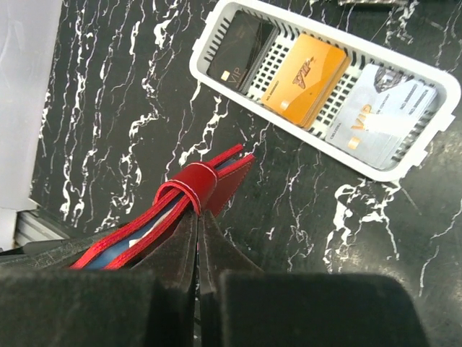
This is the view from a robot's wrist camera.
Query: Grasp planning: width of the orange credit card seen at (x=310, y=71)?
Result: 6.2 centimetres.
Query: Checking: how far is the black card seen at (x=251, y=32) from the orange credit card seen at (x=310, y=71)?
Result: 9.1 centimetres.
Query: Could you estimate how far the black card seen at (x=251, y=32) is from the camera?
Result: 37.4 centimetres.
